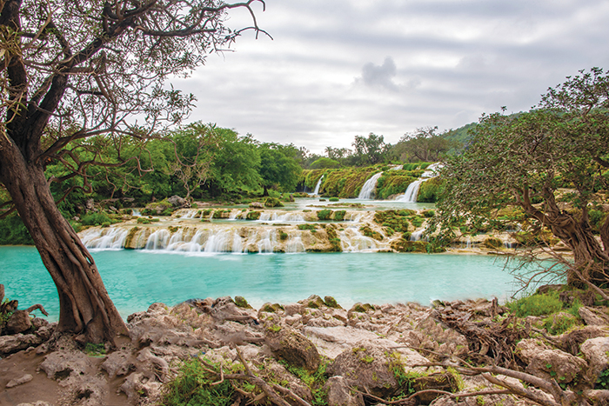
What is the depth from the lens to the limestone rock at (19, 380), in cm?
334.1
